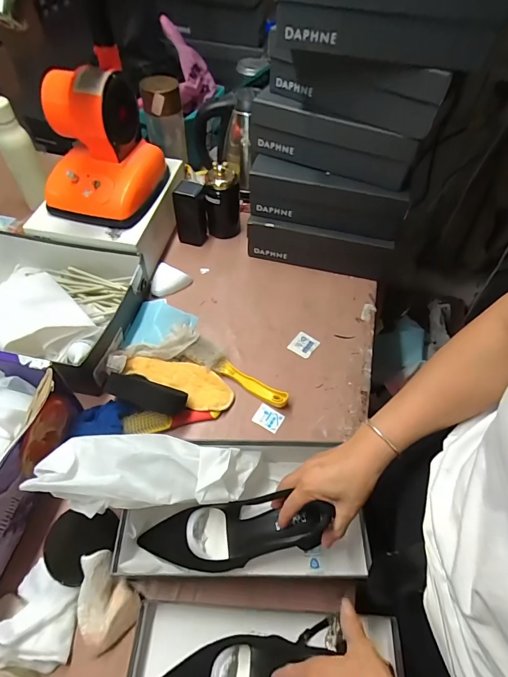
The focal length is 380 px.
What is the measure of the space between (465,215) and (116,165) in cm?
76.0

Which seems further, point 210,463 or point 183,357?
point 183,357

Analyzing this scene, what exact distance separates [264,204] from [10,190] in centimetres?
61.6

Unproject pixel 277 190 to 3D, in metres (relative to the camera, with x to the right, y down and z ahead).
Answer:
(0.046, -0.282, 0.717)

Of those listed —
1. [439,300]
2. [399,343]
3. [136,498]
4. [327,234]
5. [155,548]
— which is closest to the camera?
[136,498]

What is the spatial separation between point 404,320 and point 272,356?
542 mm

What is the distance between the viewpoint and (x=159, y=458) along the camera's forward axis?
454 mm

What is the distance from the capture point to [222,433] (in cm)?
60.9

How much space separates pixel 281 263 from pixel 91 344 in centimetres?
43.0

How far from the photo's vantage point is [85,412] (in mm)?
583

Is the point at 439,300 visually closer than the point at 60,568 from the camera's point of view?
No

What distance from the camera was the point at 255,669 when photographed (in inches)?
16.73

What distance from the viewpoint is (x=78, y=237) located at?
695 mm

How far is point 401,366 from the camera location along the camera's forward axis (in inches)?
40.64

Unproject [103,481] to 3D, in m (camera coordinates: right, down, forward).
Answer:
(-0.169, 0.160, 0.421)

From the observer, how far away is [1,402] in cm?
51.8

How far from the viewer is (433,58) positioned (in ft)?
1.662

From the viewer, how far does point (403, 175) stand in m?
0.664

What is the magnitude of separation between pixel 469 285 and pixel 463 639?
1.018m

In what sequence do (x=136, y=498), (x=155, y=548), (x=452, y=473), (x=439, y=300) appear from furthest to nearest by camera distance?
(x=439, y=300)
(x=155, y=548)
(x=136, y=498)
(x=452, y=473)

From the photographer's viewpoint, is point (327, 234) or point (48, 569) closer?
point (48, 569)

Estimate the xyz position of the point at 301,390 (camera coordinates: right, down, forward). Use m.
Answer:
(0.081, 0.090, 0.648)

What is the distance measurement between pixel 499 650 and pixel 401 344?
83.5 centimetres
